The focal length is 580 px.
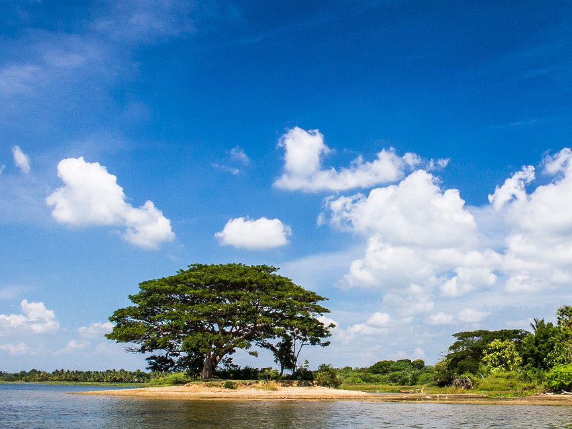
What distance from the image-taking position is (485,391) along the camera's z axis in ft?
226

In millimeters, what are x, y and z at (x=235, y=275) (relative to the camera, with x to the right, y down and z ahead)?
(-5866, 8619, 81827)

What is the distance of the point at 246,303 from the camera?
3222 inches

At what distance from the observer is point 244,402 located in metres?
65.4

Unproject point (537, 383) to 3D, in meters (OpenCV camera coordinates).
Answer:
(32.06, 21.71, 68.15)

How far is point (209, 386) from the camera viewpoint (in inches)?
3147

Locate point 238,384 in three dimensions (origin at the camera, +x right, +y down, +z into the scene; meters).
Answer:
(-5.32, 22.84, 79.70)

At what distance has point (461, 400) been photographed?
209 ft

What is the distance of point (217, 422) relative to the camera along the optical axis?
40184 millimetres

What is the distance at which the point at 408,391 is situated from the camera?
76.8 meters

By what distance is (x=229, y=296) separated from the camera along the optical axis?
272ft

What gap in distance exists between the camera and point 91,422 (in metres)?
41.3
